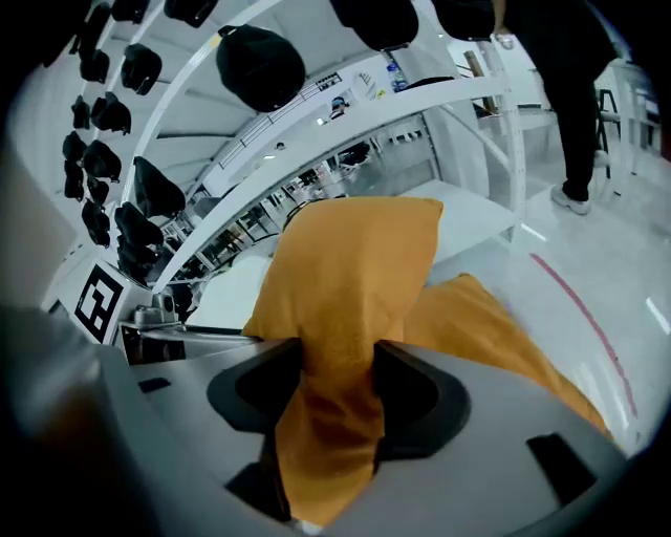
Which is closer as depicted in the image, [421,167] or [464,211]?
[464,211]

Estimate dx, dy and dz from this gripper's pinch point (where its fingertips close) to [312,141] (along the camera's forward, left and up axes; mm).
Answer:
(187, 46, 320)

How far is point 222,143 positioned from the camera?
66.3cm

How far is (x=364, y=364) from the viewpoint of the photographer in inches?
3.08

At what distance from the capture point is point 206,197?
1.372m

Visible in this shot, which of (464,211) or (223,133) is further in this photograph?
(223,133)

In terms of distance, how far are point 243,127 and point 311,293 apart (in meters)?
1.074

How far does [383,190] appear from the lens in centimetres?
91.1

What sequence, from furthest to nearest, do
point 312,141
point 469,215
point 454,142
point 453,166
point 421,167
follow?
point 421,167 > point 453,166 > point 454,142 > point 469,215 > point 312,141

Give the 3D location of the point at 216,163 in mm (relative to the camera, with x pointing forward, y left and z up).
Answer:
(756, 761, 634)

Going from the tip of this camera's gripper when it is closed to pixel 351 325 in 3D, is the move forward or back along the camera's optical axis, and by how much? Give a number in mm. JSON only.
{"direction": "back", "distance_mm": 23}

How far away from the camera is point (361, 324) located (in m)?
0.082

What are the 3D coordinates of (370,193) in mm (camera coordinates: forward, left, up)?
(928, -209, 435)

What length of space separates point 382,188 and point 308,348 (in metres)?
1.009

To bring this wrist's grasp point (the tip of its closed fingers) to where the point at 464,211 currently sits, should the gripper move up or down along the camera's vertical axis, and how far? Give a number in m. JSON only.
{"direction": "up", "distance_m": 0.254}

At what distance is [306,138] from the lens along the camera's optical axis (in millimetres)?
291

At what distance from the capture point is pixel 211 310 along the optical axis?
2.009ft

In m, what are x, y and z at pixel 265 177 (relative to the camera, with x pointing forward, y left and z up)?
(0.340, 0.174, 0.209)

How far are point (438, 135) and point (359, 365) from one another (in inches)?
41.48

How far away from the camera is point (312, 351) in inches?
3.48

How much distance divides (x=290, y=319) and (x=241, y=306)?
58.4cm

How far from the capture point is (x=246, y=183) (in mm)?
346

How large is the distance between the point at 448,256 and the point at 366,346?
0.510 metres

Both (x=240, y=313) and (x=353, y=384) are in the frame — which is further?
(x=240, y=313)

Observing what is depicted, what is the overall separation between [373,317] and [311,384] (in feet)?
0.194

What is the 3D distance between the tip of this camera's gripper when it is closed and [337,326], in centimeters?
2.8

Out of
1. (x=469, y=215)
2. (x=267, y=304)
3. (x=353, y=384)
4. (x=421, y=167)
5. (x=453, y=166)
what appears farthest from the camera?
(x=421, y=167)
